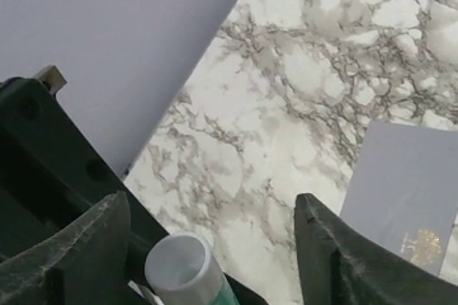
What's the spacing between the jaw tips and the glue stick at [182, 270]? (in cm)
approx. 2.2 cm

